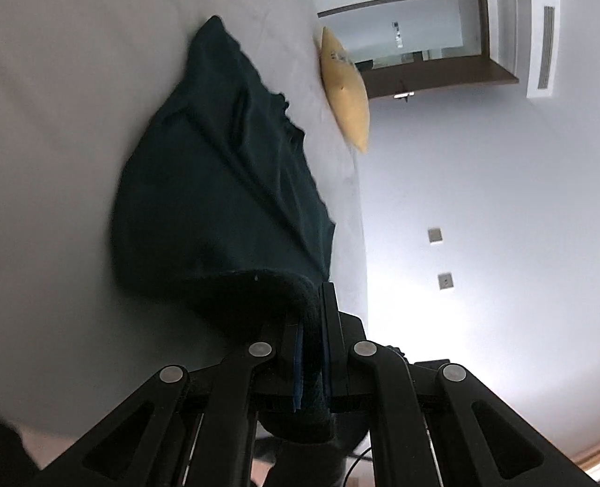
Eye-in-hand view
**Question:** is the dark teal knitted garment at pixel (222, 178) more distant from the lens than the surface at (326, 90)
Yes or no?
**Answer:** No.

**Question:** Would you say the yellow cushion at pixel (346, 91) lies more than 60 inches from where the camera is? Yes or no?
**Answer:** No.

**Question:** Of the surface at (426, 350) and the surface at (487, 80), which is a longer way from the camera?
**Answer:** It would be the surface at (487, 80).

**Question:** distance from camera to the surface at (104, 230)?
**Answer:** I'd estimate 6.0 inches.

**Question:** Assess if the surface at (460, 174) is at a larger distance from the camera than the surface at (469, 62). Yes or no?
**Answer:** No.

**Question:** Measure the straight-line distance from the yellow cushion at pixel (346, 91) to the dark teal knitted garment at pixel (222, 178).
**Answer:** I get 30.0 inches.

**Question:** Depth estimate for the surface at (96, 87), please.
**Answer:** I'd estimate 5.5 inches.

